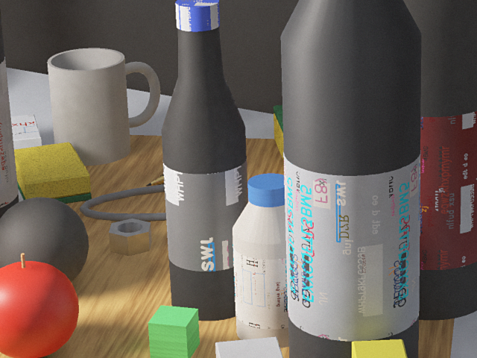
estimated depth of the mug at (96, 102) (centimetres): 137.3
the cube at (174, 333) camera range (centimetres): 103.1
more remote of pixel (185, 82) and the sponge at (52, 173): sponge at (52, 173)
distance camera to the bottle at (261, 262) (centimetres): 102.7
camera-nearest of pixel (397, 220) and pixel (288, 0): pixel (397, 220)
sensor-to-pixel (107, 52) distance (centimetres): 141.9
viewer distance to pixel (162, 16) (centimetres): 173.8
pixel (179, 160) depth estimate (centimetres): 105.1
